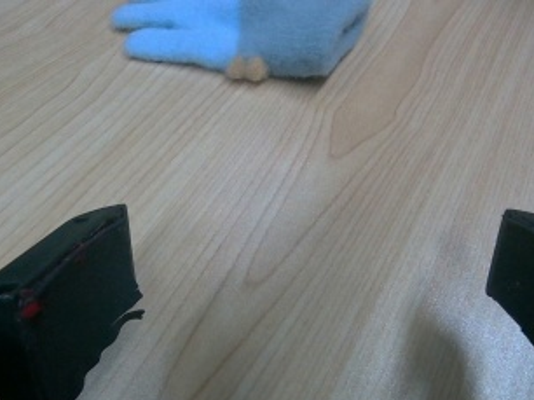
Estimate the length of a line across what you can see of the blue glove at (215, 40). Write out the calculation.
Physical size ≈ 11.0 cm
Edge pixels: (128, 40), (356, 40)
Size in the image = 356 − 128 = 228 px
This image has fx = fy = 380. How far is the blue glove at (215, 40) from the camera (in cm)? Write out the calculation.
Distance from the camera = focal length × physical size ÷ size in the image = 380 × 11.0 ÷ 228 = 18.3 cm
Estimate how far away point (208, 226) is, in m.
0.130
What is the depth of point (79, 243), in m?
0.071
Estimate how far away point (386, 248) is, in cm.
12.2
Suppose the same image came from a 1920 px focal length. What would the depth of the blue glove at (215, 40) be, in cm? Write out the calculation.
Distance from the camera = focal length × physical size ÷ size in the image = 1920 × 11.0 ÷ 228 = 92.6 cm
